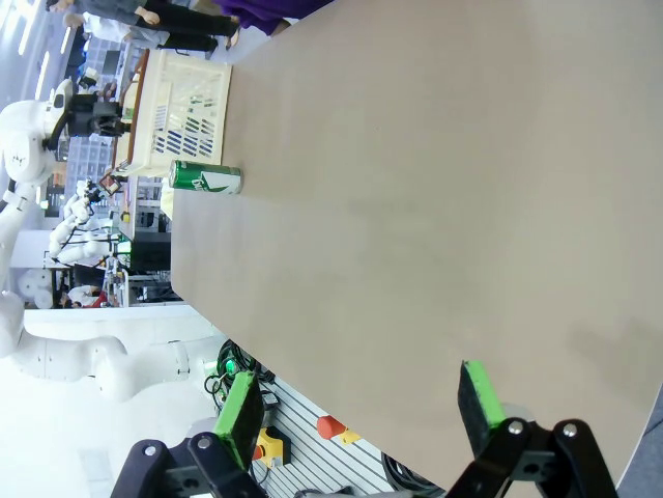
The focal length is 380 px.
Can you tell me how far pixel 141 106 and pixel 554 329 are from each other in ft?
2.440

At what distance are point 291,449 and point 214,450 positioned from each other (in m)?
0.750

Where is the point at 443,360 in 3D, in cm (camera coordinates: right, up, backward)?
(10.6, -8.8, -31.5)

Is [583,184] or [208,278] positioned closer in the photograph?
[583,184]

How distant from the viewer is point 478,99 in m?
0.280

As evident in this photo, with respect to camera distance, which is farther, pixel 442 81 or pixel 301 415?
pixel 301 415

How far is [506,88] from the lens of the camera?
0.256 meters

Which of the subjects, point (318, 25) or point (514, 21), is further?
point (318, 25)

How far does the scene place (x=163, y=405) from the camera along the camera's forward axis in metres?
1.281

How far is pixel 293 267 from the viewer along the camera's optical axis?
51.8 cm

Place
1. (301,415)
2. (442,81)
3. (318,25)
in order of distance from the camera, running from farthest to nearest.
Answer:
1. (301,415)
2. (318,25)
3. (442,81)

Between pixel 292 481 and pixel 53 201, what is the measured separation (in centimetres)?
422.8

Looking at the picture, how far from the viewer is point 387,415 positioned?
370 mm

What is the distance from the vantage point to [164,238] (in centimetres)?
249.5

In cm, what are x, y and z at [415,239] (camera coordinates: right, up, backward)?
(8.6, 2.1, -34.4)

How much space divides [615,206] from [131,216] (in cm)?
273.4

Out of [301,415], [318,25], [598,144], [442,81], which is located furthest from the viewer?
[301,415]

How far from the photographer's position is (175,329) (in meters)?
1.673

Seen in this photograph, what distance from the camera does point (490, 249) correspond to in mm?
279

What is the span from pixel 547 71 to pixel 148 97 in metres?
0.678

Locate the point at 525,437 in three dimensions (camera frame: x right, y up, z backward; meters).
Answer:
(0.054, -0.047, -0.083)

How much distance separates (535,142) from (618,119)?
7.1 centimetres

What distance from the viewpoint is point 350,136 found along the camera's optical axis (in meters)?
0.419
